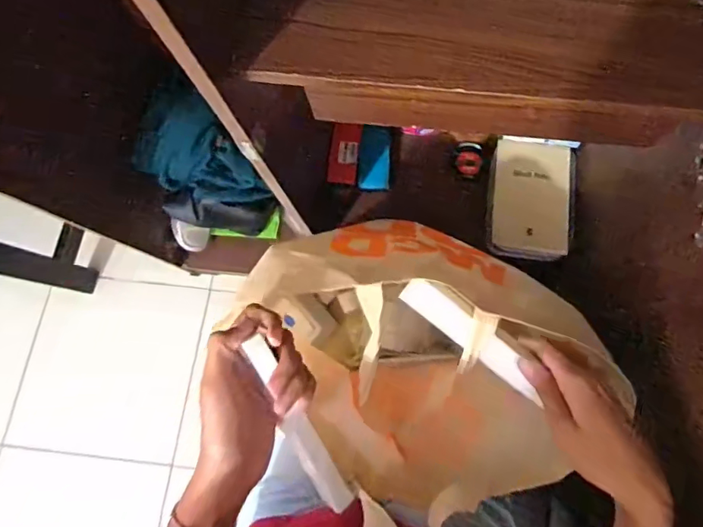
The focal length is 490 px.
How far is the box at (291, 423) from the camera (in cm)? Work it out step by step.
Edges: (248, 339), (345, 510)
True size ≈ 15.4 cm
Apparent size = √((345 - 248)² + (510 - 339)²) = 197 px
Depth = focal length × true size / apparent size = 490 × 15.4 / 197 = 38.3 cm
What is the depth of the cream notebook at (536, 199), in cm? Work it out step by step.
Edges: (528, 138), (528, 260)
True size ≈ 17.4 cm
Apparent size = 260 - 138 = 122 px
Depth = focal length × true size / apparent size = 490 × 17.4 / 122 = 69.9 cm
